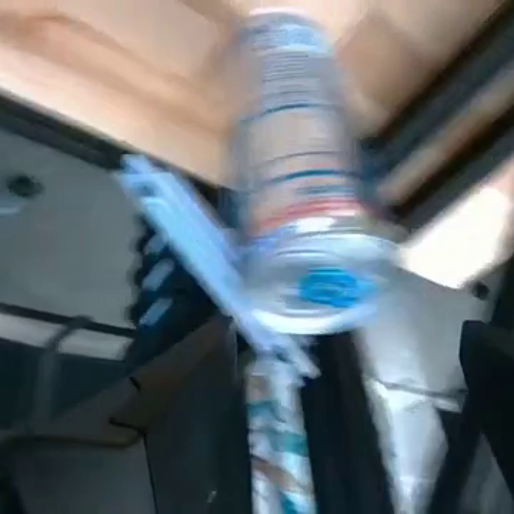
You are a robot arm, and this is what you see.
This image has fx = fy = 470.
How much lateral travel brings the tool tip in line with the can at (301, 186)? 1.6 cm left.
In the approach direction, what's the distance between the fingertips and the can at (301, 186)? 5.3 cm.
